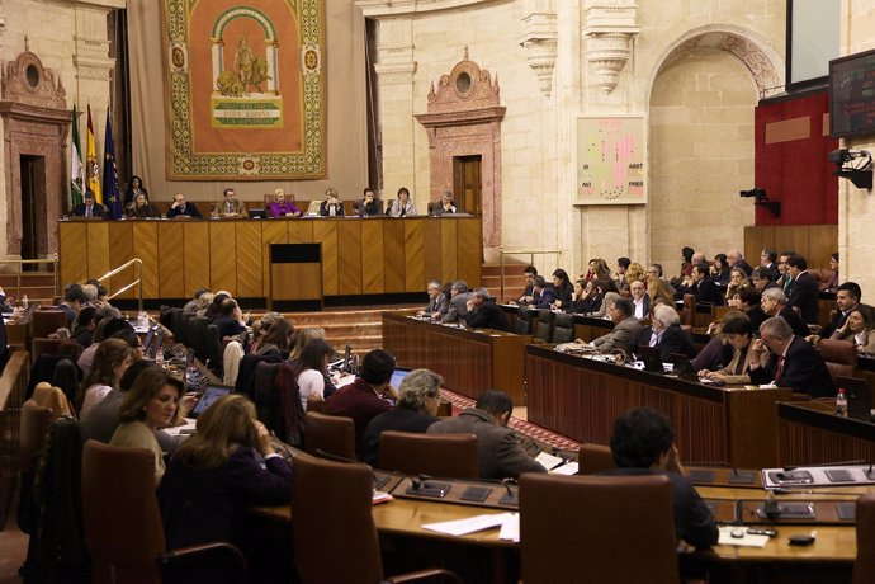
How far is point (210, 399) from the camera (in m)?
6.812
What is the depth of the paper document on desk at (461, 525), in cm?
405.5
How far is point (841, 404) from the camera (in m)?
6.221
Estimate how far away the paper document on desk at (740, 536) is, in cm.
373.0
